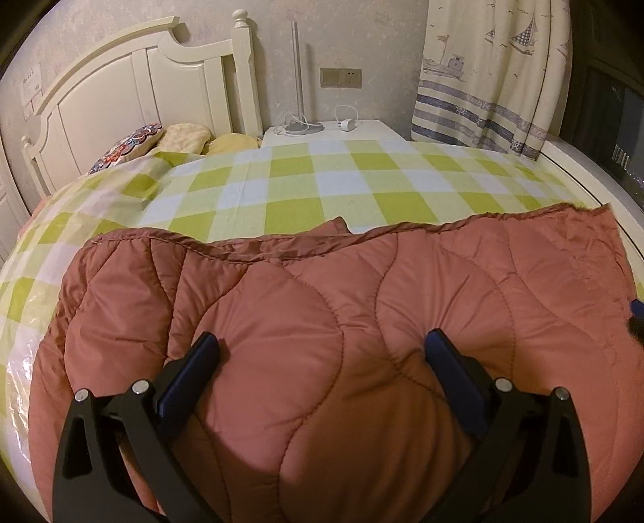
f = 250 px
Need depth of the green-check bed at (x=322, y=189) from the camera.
Around 26.8 cm.
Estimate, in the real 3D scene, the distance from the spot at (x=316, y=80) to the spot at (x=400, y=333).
Around 106.5 cm.
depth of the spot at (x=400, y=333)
Around 11.1 cm.
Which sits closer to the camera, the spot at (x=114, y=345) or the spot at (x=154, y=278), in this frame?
The spot at (x=114, y=345).
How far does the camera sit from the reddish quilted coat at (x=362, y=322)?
Around 11.2 cm.
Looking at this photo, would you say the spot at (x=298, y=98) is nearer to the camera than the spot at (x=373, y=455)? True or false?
False.
